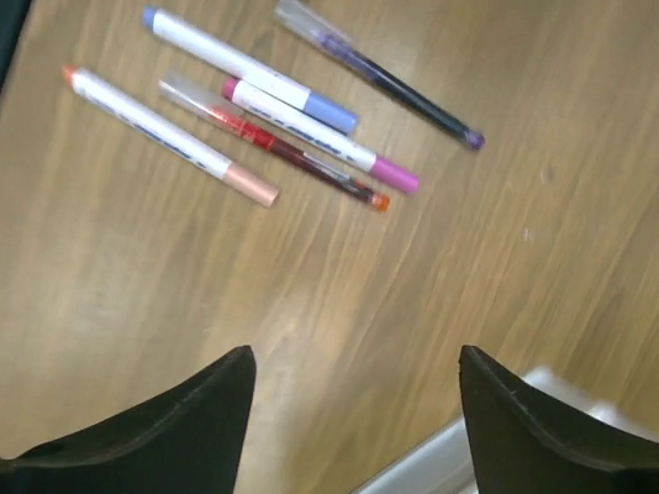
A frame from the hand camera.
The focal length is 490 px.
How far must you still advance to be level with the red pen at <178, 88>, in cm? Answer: Around 17.3 cm
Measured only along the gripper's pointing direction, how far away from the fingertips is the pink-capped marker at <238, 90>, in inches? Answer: Around 6.8 in
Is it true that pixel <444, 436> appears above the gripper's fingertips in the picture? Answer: No
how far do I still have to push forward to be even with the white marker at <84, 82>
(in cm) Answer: Around 16.3 cm
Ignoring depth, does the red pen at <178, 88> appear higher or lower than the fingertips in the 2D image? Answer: Higher
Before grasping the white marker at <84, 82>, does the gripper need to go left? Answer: Yes
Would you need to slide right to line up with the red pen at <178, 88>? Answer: No
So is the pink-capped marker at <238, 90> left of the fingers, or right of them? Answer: Left
